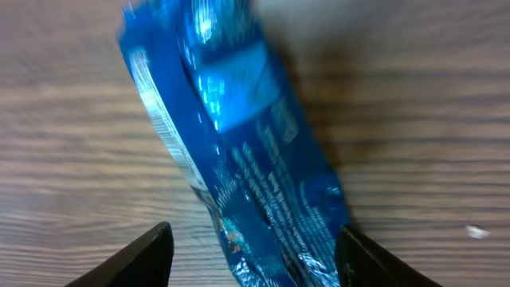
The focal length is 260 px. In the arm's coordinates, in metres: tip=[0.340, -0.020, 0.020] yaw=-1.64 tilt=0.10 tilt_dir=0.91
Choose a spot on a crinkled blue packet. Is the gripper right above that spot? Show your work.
Crinkled blue packet: pixel (205, 68)
Going straight down, the gripper lands at: (252, 231)
Gap right in the picture ≈ -0.015 m
Gap up in the picture ≈ 0.059 m
Picture right, in the arm's axes = (cos(yaw), sin(yaw)) = (cos(-1.64), sin(-1.64)) = (-0.069, -0.998)
Picture up, in the arm's axes = (-sin(yaw), cos(yaw)) = (0.998, -0.069)
Move = gap right × picture right + gap up × picture up = -0.015 × (-0.069, -0.998) + 0.059 × (0.998, -0.069) = (0.060, 0.011) m
Target = tip + move = (0.340, -0.020) + (0.060, 0.011) = (0.400, -0.009) m
Length of the move = √(0.060² + 0.011²) = 0.061 m
Lined up (within 0.02 m)? 0.061 ≥ 0.02, so no
